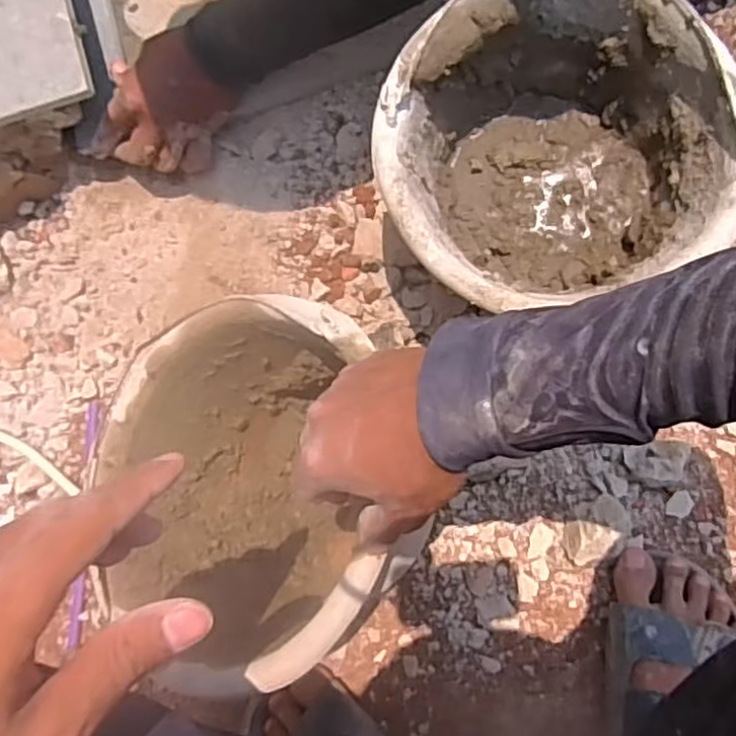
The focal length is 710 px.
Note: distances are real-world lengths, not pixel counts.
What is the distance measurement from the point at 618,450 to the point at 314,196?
1.182ft

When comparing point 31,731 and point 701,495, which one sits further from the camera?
point 701,495

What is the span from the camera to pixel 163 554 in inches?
22.18

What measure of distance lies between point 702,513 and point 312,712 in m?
0.36

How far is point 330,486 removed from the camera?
35.5 centimetres

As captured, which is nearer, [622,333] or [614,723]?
[622,333]

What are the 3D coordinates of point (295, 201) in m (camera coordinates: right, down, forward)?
(-0.063, -0.157, 0.671)

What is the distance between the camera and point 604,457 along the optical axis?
601 millimetres

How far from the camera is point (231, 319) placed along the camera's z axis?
51.9 centimetres

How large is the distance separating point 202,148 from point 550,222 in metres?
0.32

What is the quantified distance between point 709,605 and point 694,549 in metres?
0.05

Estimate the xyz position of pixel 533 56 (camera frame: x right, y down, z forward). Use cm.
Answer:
(13.9, -25.8, 56.2)

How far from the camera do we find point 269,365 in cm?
57.4

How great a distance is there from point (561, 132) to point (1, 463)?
625mm

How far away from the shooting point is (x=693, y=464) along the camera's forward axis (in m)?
0.59

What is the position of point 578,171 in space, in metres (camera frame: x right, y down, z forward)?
(0.182, -0.169, 0.582)

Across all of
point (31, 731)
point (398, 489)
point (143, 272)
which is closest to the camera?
point (31, 731)

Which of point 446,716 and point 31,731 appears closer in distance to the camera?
point 31,731

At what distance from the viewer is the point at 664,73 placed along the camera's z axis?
0.50 metres

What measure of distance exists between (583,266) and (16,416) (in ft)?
1.88

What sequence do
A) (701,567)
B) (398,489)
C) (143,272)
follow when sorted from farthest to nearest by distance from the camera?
(143,272)
(701,567)
(398,489)

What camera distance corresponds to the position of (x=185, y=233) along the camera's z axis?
0.69 meters

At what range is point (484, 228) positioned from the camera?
59.0cm
